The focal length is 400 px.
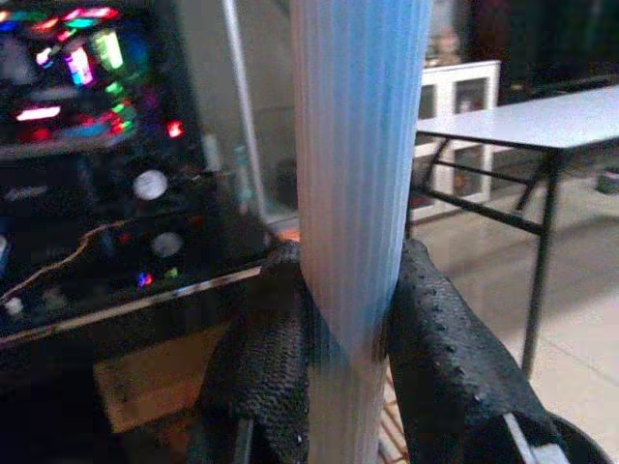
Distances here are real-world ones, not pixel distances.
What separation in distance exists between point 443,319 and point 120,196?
32.50 inches

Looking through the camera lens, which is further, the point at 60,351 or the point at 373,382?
the point at 60,351

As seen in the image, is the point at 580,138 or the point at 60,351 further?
the point at 580,138

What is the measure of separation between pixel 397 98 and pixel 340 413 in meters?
0.071

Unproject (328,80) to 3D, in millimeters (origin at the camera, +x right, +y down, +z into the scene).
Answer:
(3, -24, 63)

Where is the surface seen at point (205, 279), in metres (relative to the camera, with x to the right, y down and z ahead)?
(-0.126, 0.060, 0.471)

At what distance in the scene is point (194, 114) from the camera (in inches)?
40.32

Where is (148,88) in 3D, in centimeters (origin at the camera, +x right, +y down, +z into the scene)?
(-41.1, -35.7, 99.3)

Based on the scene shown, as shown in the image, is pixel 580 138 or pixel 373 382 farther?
pixel 580 138

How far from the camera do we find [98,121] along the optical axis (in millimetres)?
986

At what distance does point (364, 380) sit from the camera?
3.60 inches

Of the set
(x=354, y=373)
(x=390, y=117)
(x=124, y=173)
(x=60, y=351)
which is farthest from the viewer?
(x=124, y=173)

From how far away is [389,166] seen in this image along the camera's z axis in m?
0.068

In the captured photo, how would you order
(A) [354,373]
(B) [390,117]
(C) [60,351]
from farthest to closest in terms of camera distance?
(C) [60,351] → (A) [354,373] → (B) [390,117]

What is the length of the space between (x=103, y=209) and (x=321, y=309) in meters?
0.852

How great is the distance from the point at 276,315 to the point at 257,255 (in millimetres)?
451

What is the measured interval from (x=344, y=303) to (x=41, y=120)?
112.1cm

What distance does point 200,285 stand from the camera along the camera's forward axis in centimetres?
46.7

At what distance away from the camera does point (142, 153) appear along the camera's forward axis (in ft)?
2.593

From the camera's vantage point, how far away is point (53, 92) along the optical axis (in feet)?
3.077

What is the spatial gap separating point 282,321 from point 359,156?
3.3 cm

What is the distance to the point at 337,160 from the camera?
0.067 meters

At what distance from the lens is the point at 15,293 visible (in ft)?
1.658
